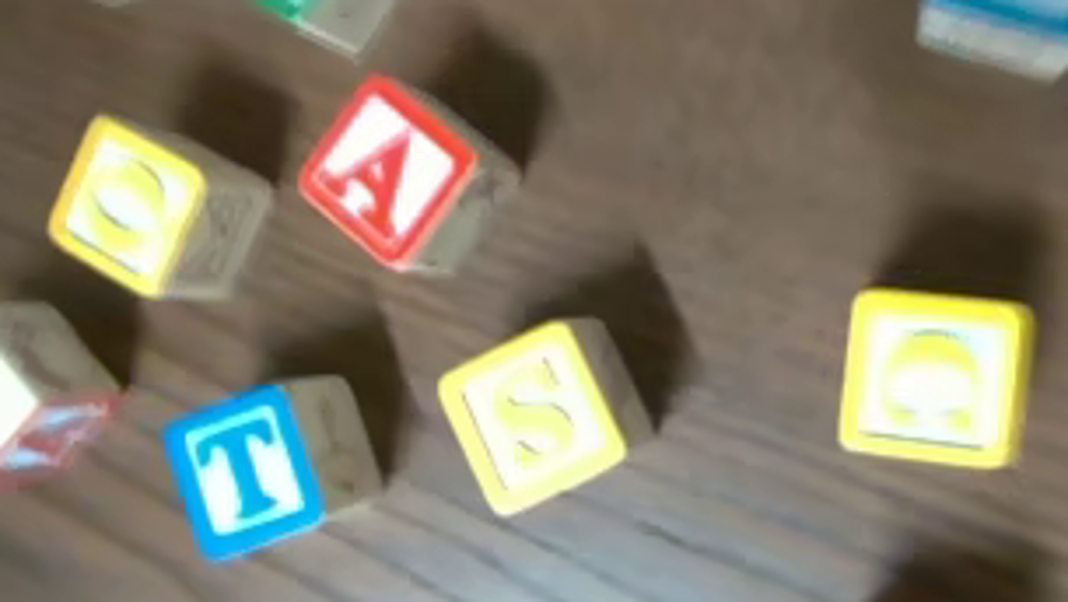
Not the length, the width: how wide is the yellow cube at <940, 344>? Answer in a sentence.
=> That'd be about 3.1 cm.
The yellow cube at <940, 344> or the yellow-topped cube at <155, 218>, farther from camera? Tell me briefly.
=> Farther: the yellow-topped cube
Estimate the distance that separates the yellow cube at <940, 344> and the yellow-topped cube at <155, 218>. Tell me briefly.
=> Approximately 16.2 cm.
